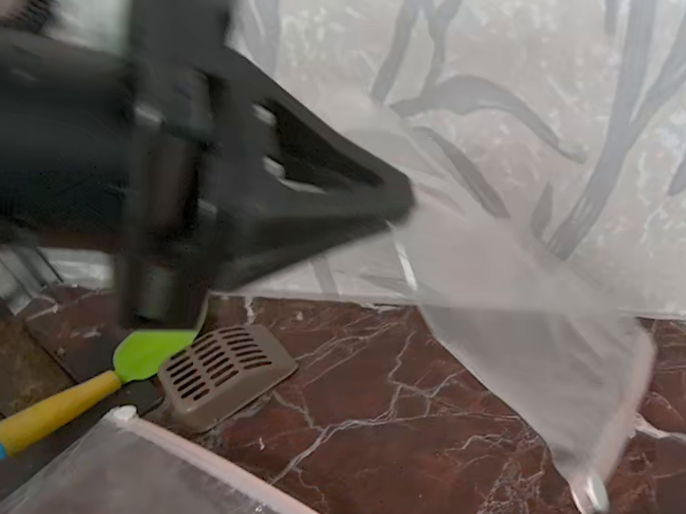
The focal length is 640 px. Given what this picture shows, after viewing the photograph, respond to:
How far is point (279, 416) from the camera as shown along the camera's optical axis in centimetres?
53.1

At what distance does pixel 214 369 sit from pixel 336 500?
0.568ft

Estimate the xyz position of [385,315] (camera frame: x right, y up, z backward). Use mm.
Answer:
(41, -50, -585)

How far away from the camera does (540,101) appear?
45.1cm

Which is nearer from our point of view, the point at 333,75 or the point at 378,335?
the point at 333,75

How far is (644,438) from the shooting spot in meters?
0.381

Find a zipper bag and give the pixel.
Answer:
(537, 337)

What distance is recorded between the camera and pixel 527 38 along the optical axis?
432 millimetres

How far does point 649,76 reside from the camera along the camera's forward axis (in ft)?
1.314

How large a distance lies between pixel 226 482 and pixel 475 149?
0.950 feet

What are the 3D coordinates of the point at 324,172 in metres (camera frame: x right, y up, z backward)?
(-0.004, 0.029, -0.262)

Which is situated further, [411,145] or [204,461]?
[411,145]

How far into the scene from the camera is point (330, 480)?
1.507 ft

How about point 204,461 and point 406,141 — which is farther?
point 406,141

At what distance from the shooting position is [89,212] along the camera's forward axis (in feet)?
0.680

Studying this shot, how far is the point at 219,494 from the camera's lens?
0.463 meters

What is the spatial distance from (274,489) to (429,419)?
11.6 centimetres

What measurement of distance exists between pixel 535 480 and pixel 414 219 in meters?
0.216
